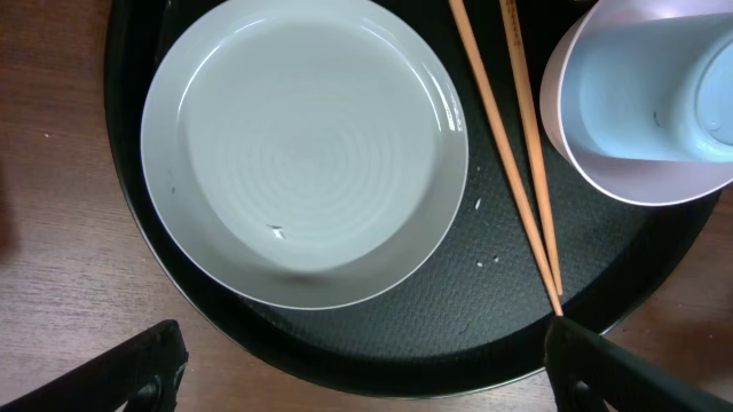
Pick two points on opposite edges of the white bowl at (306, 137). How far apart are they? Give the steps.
Actual size ≈ 18.8 cm
Opposite edges: (142, 154), (466, 154)
Apparent size = 466 - 142 = 324 px
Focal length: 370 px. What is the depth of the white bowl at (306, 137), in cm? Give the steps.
Depth = focal length * actual size / apparent size = 370 * 18.8 / 324 = 21.5 cm
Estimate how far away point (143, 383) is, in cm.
7.9
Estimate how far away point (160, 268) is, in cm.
25.5
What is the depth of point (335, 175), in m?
0.236
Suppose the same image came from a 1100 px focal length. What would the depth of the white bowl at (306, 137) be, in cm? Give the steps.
Depth = focal length * actual size / apparent size = 1100 * 18.8 / 324 = 63.8 cm
